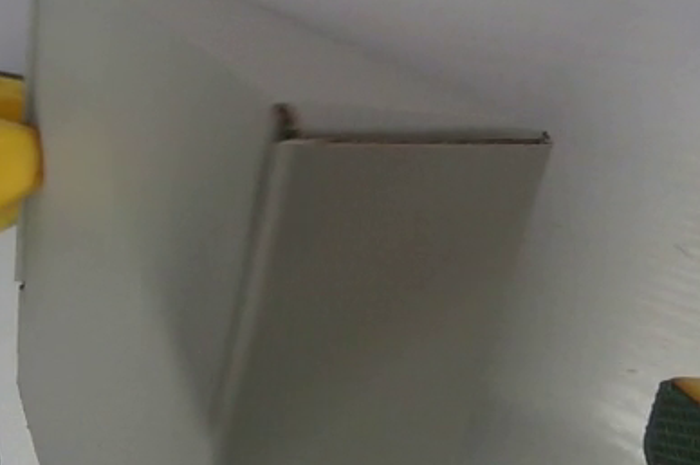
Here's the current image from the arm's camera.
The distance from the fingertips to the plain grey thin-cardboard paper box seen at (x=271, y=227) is 3.1 centimetres.
